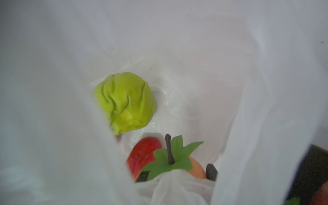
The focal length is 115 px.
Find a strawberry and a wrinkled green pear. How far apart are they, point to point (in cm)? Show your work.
Strawberry: at (143, 155), depth: about 14.7 cm
Wrinkled green pear: at (125, 102), depth: about 13.0 cm
Offset across the image: about 6.7 cm
Depth offset = 14.7 - 13.0 = 1.7 cm
Total distance = sqrt(offset across the image^2 + depth offset^2) = sqrt(6.7^2 + 1.7^2) = 6.9 cm
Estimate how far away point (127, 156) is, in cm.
16.4
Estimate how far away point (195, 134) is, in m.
0.150
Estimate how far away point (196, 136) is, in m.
0.149
